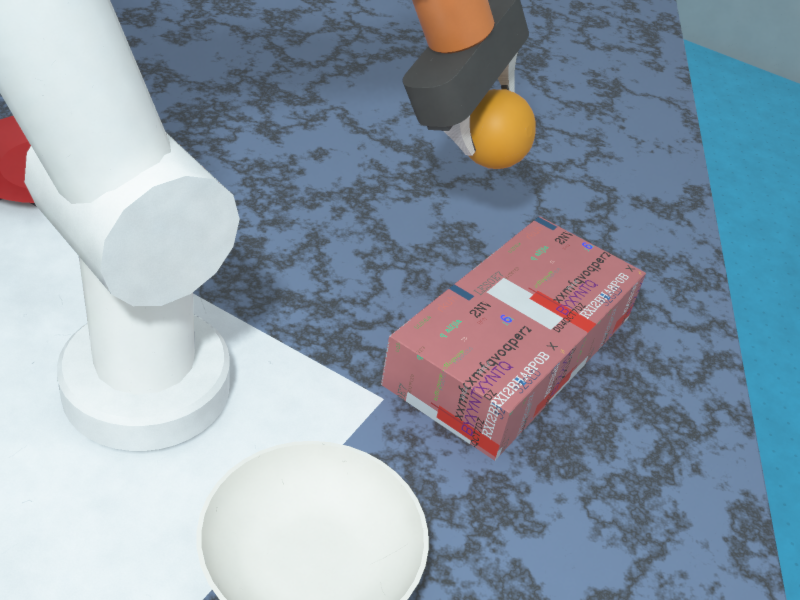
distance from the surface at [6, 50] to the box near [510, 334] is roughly 41 cm
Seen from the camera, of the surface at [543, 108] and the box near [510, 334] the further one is the surface at [543, 108].
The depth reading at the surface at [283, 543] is 60 cm.
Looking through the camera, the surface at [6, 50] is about 44 cm away.
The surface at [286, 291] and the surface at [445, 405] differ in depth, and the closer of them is the surface at [445, 405].
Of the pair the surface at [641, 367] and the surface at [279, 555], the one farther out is the surface at [641, 367].
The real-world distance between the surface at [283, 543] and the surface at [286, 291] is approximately 25 cm.
